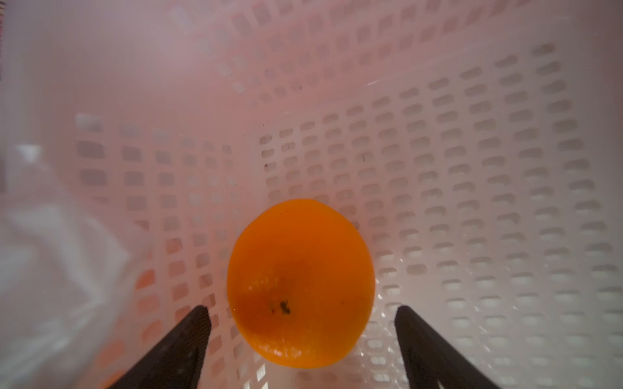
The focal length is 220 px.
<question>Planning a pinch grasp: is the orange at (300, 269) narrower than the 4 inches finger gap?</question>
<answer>yes</answer>
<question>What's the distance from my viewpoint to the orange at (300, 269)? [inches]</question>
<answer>About 3.6 inches from the camera.</answer>
